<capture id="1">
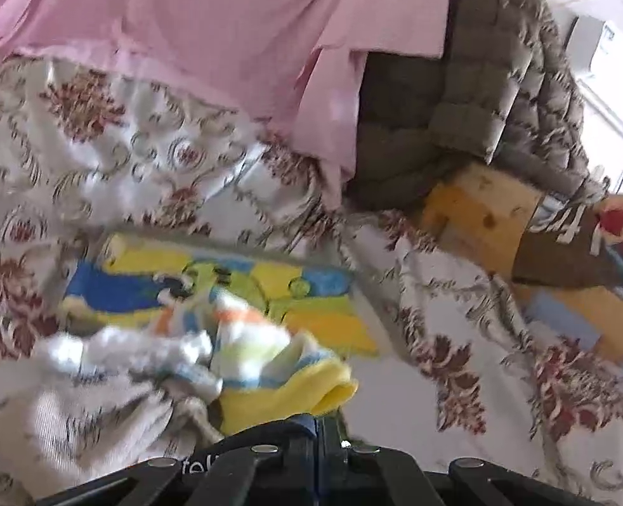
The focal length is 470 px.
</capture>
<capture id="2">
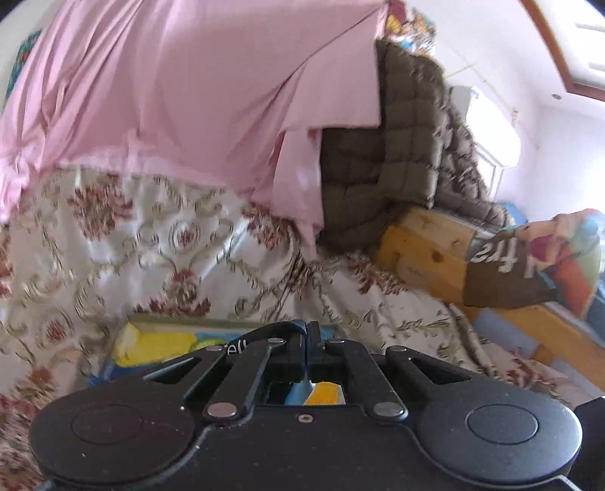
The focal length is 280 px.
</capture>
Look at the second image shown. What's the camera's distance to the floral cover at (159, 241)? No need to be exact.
That's 44 cm.
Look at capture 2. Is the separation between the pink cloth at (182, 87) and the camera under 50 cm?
Nope.
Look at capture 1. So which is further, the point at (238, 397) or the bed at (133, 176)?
Probably the bed at (133, 176).
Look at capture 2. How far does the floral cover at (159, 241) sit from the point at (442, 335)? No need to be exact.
roughly 49 cm
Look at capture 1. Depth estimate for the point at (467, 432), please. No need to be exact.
43 cm.
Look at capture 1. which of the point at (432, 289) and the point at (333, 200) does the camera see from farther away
Farther: the point at (333, 200)
